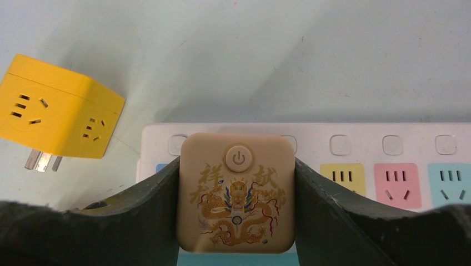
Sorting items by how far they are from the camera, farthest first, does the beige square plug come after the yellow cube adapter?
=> yes
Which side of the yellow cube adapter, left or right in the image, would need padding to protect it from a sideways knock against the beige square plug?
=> right
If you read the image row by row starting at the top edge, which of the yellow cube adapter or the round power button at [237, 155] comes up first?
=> the yellow cube adapter
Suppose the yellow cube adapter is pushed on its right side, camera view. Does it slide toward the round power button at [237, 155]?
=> no
